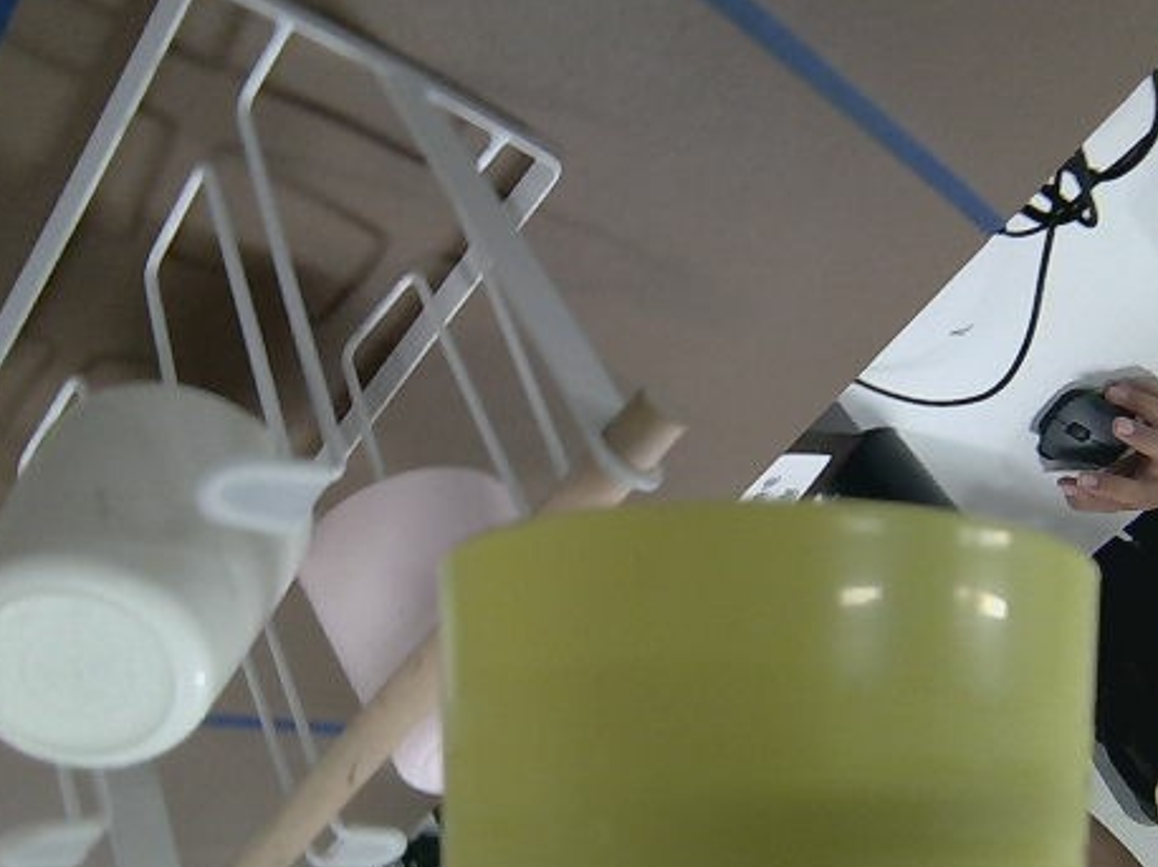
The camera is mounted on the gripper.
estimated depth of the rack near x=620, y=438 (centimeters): 25.0
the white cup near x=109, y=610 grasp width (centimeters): 6.4
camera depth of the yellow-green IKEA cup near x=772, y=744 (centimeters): 10.7
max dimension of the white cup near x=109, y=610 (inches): 4.0
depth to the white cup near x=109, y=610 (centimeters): 24.7
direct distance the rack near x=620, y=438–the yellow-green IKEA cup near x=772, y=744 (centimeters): 15.0
